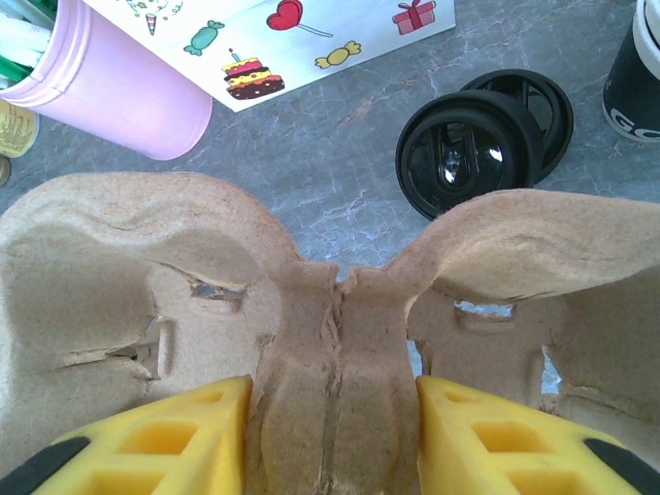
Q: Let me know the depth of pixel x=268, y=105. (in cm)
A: About 37.8 centimetres
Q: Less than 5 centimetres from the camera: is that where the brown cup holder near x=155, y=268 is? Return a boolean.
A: False
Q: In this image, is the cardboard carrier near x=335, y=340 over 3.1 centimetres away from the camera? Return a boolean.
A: True
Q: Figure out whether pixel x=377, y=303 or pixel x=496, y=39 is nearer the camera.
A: Pixel x=377, y=303
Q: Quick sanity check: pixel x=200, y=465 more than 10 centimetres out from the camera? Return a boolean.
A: False
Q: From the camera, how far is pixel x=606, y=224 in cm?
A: About 7.4 centimetres
